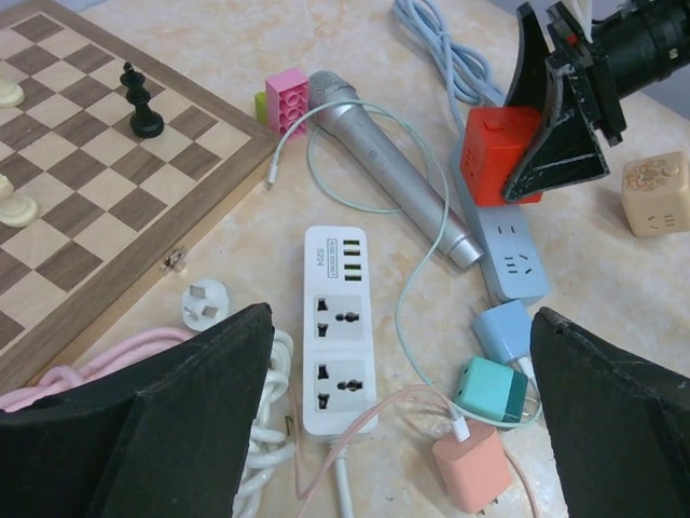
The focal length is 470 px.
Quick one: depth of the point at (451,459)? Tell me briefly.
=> Roughly 288 millimetres.
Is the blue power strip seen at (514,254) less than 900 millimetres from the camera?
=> yes
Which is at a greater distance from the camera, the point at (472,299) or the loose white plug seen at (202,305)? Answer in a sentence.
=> The farther one is the point at (472,299).
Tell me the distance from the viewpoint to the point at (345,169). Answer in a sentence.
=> That's 447 millimetres.
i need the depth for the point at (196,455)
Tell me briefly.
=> Looks like 100 millimetres.
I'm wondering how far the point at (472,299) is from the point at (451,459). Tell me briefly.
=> Just about 144 millimetres.
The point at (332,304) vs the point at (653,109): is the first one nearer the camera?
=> yes
